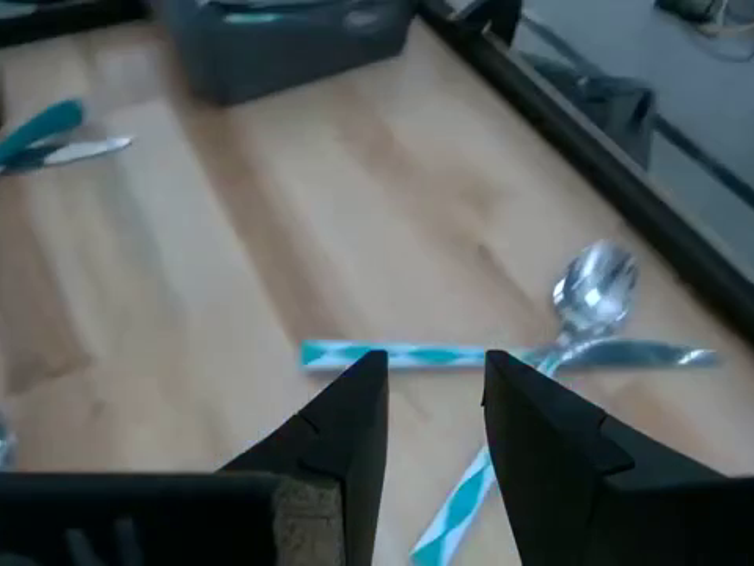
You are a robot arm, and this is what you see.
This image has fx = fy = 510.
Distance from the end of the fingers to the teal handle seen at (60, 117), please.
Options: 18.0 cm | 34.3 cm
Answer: 34.3 cm
